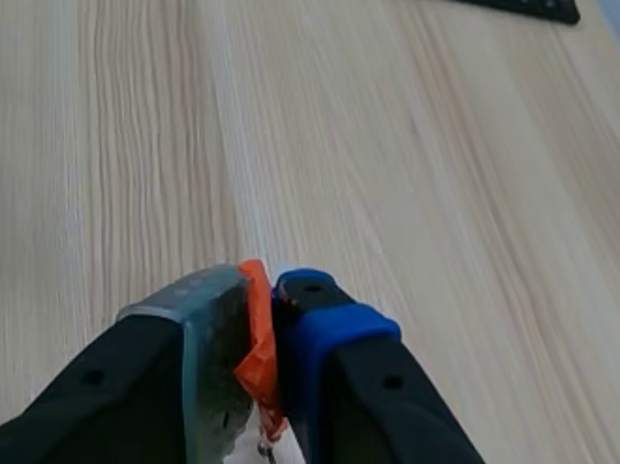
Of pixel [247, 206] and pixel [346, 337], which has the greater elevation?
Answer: Pixel [346, 337] is higher.
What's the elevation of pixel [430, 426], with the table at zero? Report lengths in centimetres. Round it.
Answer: It's 26 centimetres up.
